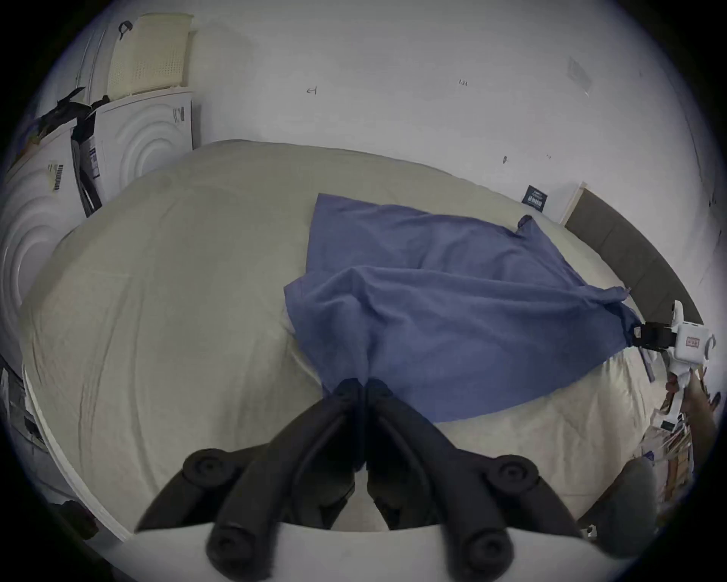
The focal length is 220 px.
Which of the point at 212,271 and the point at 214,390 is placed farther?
the point at 212,271

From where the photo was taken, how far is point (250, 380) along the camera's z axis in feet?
0.450

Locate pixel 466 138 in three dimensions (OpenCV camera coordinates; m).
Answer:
(0.482, -0.721, 0.764)

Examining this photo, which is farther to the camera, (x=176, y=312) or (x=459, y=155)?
(x=459, y=155)

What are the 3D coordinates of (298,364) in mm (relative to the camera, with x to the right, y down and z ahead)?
(-48, 54, 149)

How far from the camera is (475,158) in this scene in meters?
0.828

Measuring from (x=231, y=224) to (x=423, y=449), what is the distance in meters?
0.316

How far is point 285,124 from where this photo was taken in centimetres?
75.7

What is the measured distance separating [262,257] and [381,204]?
0.234 metres

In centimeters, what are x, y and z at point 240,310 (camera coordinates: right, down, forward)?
(-11.0, 1.7, 17.2)

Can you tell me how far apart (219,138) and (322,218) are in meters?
1.103

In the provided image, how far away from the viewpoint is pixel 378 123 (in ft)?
2.486

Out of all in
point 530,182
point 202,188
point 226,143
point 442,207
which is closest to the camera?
point 202,188

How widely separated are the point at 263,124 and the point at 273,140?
9.9 centimetres

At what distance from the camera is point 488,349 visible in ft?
0.596

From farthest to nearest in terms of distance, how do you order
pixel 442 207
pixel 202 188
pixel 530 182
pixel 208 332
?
1. pixel 530 182
2. pixel 442 207
3. pixel 202 188
4. pixel 208 332

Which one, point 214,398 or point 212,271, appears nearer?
point 214,398

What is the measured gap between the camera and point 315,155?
2.029ft

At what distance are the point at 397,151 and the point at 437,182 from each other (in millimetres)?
354

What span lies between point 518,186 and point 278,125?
126.7 centimetres

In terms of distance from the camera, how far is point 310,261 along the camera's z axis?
0.222 m

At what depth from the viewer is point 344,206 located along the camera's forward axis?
30.7 cm

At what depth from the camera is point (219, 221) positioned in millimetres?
251
